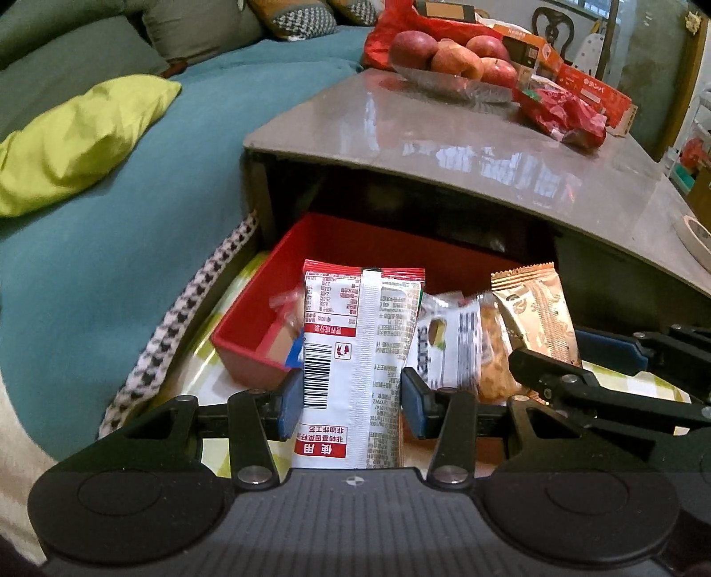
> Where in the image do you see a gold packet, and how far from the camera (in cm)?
538,310, 15.8 centimetres
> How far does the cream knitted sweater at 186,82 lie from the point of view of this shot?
I can't see the cream knitted sweater here.
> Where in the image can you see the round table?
I can't find the round table in this picture.
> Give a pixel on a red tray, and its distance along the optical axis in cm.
242,350, 24.3 centimetres
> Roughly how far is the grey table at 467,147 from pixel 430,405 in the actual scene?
30.8 centimetres or so.
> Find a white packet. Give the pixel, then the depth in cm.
355,355, 15.7 centimetres
